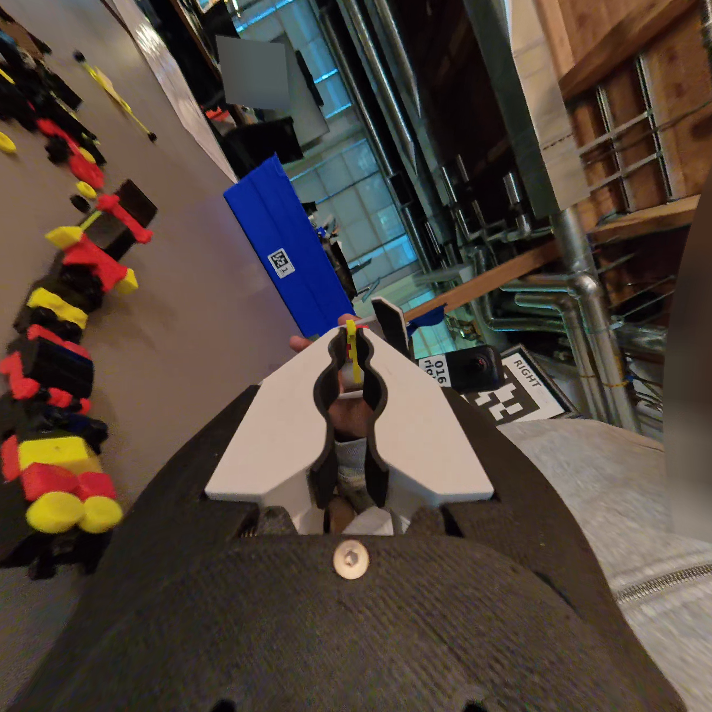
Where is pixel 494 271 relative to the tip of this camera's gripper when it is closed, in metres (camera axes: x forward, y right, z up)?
(2.856, 1.395, 0.839)

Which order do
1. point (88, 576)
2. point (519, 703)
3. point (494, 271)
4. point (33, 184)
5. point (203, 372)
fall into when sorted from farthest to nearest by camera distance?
point (494, 271) → point (203, 372) → point (33, 184) → point (88, 576) → point (519, 703)

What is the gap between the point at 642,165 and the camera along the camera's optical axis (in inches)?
96.57

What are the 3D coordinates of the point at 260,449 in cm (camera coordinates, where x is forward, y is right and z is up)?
(7.4, -2.4, -2.3)

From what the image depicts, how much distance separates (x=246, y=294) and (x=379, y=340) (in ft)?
0.89

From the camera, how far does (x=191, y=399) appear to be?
0.544 feet

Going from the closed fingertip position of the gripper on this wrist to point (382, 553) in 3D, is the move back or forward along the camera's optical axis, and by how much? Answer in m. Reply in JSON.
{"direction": "back", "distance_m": 0.102}

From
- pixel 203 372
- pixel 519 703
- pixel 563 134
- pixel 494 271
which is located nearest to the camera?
pixel 519 703

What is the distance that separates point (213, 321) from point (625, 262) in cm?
382.9

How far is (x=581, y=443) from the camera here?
310mm

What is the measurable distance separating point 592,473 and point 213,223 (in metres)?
0.47

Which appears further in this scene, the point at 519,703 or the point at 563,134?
the point at 563,134

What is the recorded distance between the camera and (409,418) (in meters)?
0.08

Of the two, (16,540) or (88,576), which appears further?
(88,576)

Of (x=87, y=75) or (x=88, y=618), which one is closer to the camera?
(x=88, y=618)

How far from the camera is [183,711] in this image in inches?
1.43

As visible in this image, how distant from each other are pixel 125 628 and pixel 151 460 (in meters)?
0.10

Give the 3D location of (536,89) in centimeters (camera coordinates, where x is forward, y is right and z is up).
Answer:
(219.1, 132.1, 195.2)

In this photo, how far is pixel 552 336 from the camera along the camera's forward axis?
12.019 ft

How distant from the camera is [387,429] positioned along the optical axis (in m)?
0.08

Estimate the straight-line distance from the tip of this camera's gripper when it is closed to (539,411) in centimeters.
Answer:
81.0

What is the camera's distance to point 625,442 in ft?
0.99

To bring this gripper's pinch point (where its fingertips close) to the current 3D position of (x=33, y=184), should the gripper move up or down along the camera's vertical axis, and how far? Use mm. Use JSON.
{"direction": "up", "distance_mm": 62}

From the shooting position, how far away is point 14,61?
0.15m

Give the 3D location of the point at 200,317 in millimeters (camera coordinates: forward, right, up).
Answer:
(218, -114, 28)

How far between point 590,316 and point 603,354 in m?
0.36

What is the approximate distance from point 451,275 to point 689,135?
2740mm
